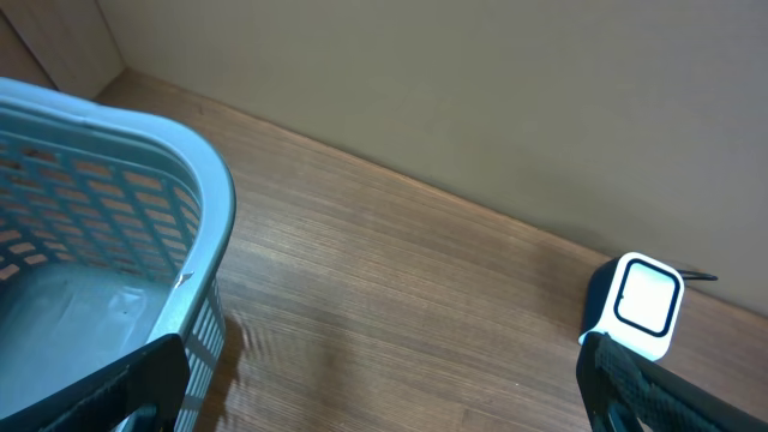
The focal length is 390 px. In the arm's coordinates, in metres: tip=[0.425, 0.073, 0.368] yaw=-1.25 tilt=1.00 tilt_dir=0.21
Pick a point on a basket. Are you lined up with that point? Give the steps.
Basket: at (118, 191)
Where the gripper would land, going straight down: (322, 423)
Error right in the picture ≈ -0.178 m
Error up in the picture ≈ 0.148 m
Picture right, in the arm's axes = (cos(yaw), sin(yaw)) = (cos(-1.25), sin(-1.25)) = (0.315, -0.949)
Picture up, in the arm's axes = (-sin(yaw), cos(yaw)) = (0.949, 0.315)
Move = error right × picture right + error up × picture up = -0.178 × (0.315, -0.949) + 0.148 × (0.949, 0.315) = (0.084, 0.216) m
New position = tip + move = (0.425, 0.073) + (0.084, 0.216) = (0.509, 0.289) m
Length of the move = √(0.084² + 0.216²) = 0.232 m
Lined up (within 0.02 m)? 0.232 ≥ 0.02, so no
